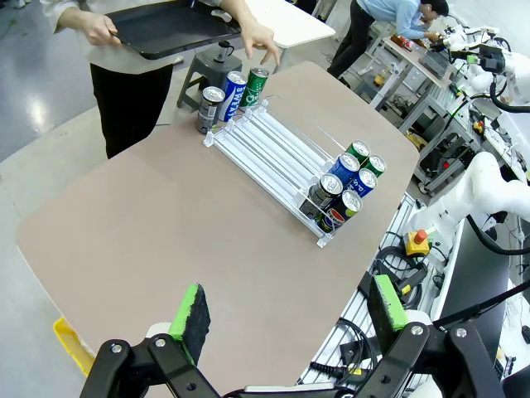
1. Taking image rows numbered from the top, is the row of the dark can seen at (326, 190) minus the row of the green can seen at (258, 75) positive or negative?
Positive.
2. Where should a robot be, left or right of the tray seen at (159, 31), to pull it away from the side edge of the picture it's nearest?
Right.
